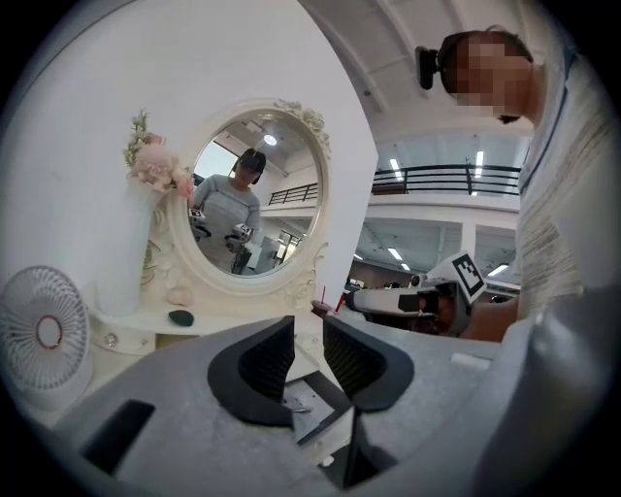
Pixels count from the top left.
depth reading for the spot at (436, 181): 2340 mm.
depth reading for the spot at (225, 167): 365 mm.
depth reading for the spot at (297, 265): 548 mm.
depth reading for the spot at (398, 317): 150 mm.
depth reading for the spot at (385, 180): 3159 mm.
